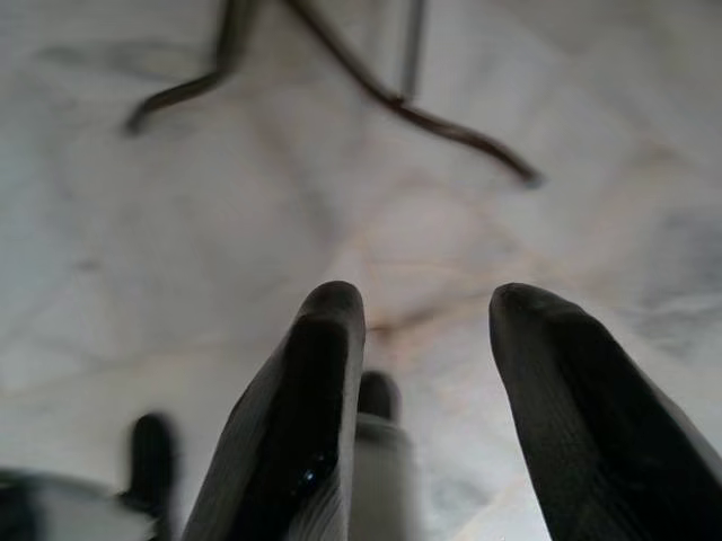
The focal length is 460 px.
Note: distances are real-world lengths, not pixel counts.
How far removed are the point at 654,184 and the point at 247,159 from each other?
0.694 metres

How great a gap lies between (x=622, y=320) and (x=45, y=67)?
1082 mm

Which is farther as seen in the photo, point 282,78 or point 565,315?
point 282,78

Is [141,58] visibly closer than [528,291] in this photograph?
No

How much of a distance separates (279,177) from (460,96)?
1.110ft

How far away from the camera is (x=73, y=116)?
2.732ft

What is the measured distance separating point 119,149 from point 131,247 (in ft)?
0.609

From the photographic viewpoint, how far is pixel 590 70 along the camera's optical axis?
78.7 centimetres

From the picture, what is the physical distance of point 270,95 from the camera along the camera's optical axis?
79.5 centimetres

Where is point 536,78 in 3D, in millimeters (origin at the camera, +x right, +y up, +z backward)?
(305, 329, -785)

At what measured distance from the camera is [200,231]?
0.775 m

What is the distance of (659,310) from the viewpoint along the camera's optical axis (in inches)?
26.31

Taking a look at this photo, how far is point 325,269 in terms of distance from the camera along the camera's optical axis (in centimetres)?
70.5

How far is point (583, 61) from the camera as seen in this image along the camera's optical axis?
0.789m

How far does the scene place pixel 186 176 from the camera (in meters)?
0.796

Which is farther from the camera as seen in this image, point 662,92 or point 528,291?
point 662,92

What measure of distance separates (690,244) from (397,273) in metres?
0.484

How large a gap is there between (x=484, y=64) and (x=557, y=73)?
0.130 m

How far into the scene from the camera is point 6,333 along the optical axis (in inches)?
30.94

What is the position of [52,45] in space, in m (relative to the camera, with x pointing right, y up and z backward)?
(-0.575, 0.414, -0.844)

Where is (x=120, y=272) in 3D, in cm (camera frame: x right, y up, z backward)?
(-41.5, -0.9, -78.1)
